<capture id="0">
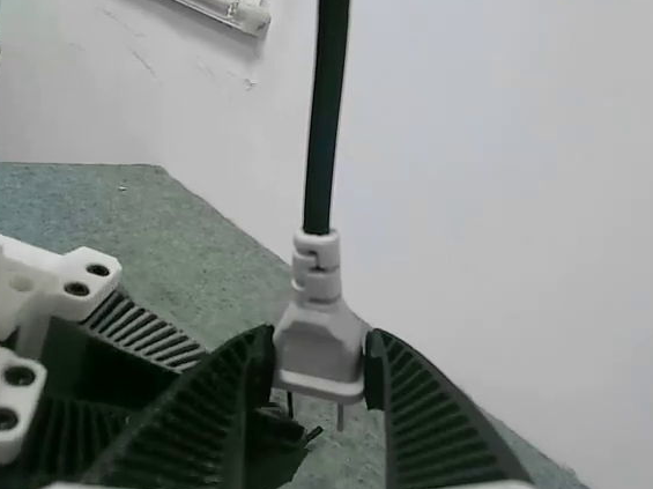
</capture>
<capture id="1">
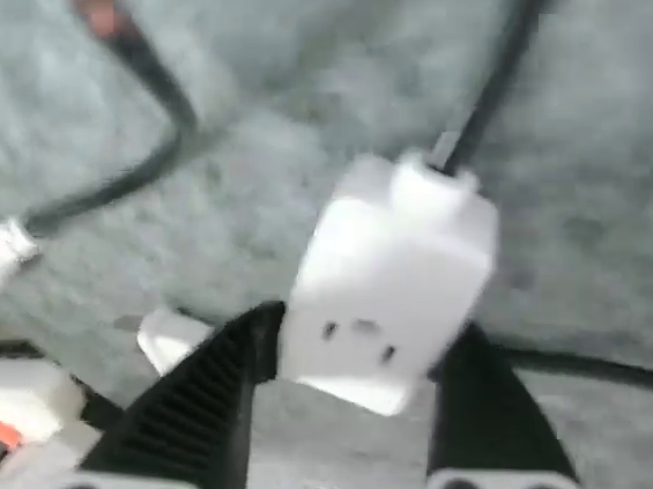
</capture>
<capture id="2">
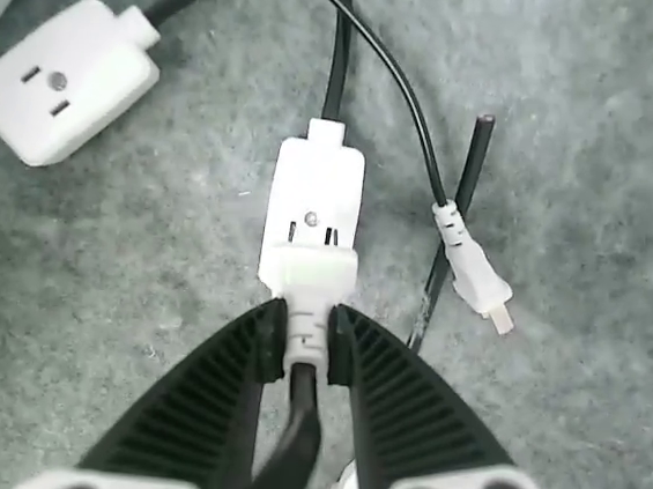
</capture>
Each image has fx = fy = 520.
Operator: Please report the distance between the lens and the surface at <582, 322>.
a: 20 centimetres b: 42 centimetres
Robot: a
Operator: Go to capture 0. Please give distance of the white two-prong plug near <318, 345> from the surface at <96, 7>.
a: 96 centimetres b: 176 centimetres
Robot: a
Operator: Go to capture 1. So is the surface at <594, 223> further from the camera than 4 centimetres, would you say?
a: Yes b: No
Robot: a
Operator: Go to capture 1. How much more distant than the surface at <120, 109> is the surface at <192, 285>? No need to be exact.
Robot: 4 centimetres
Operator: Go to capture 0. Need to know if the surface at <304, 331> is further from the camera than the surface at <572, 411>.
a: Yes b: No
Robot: b
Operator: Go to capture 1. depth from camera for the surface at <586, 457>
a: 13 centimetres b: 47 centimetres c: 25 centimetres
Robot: a
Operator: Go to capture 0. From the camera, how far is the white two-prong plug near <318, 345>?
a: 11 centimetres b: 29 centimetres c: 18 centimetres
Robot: a
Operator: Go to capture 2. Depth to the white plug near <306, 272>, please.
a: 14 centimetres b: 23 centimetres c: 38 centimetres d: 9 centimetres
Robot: a
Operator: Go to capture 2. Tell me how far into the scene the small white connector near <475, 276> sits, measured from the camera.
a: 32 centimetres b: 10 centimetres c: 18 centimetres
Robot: c
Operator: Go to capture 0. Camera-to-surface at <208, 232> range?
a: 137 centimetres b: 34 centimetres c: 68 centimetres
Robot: c
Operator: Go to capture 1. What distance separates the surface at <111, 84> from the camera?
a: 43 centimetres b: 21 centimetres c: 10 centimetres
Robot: c
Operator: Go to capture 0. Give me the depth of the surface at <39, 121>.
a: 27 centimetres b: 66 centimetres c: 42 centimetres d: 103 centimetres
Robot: d
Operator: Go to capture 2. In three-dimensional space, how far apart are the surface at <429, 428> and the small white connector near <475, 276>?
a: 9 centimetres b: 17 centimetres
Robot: a
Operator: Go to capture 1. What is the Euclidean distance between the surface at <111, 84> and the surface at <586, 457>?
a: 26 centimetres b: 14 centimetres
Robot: b
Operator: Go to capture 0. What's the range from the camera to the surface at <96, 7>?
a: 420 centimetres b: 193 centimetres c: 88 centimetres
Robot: c
